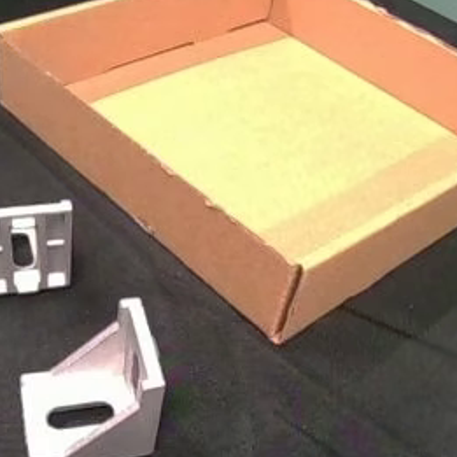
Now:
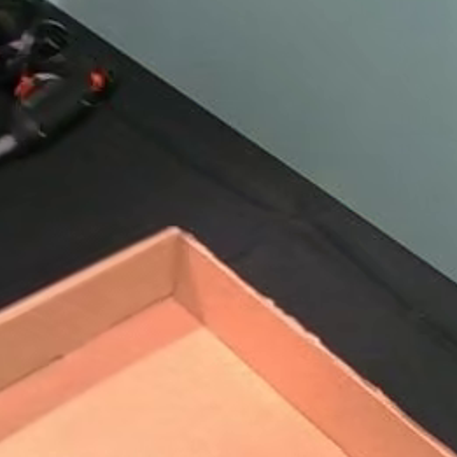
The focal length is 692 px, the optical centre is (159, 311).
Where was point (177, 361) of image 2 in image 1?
[276, 51]
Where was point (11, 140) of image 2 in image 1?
out of view
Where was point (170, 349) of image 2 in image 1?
[270, 46]
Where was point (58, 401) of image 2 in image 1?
[196, 63]
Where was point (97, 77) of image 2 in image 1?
out of view
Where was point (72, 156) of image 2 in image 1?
out of view
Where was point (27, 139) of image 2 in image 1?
out of view
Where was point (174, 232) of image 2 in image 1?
out of view
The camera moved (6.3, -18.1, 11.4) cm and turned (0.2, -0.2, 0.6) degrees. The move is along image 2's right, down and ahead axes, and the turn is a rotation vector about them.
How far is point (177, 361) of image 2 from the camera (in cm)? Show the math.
In image 1: (276, 51)
Lens distortion: small
With the camera's turn undone = (276, 51) rotated by (-0.2, 0.2, -0.6) degrees = (276, 52)
Parallax in y = 52 - 361 = -309 px
Pixels from centre = 52 - 311 = -259 px
Depth = (focal length * move down - pixels from centre * move ahead) / parallax = (692 * (-18.1) - (-259) * 11.4) / (-309) = (-12525.2 - (-2952.6)) / (-309) = -9572.6 / (-309) = 31.0 cm
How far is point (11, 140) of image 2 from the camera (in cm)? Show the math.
In image 1: out of view, so can't triangulate
Depth by eye: about 38.7 cm
